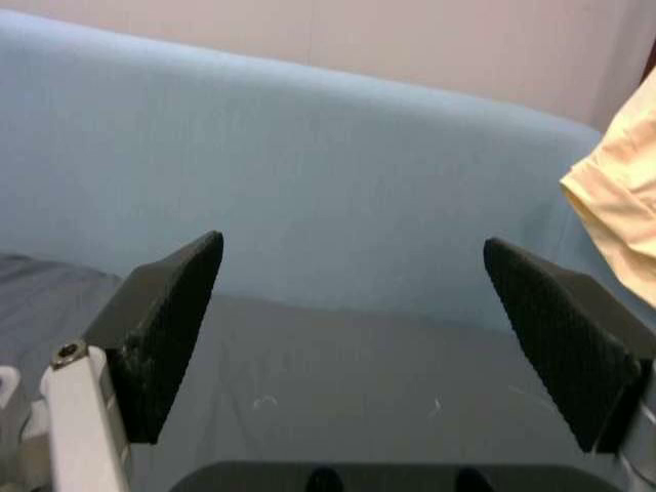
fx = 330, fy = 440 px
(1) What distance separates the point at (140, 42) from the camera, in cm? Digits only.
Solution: 62.9
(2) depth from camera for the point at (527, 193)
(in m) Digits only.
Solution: 0.706
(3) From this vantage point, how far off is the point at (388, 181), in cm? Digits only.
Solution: 70.0
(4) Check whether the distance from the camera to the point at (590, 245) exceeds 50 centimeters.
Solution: yes
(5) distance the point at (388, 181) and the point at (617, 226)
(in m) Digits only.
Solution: 0.419
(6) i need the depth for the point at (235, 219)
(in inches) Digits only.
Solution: 28.0
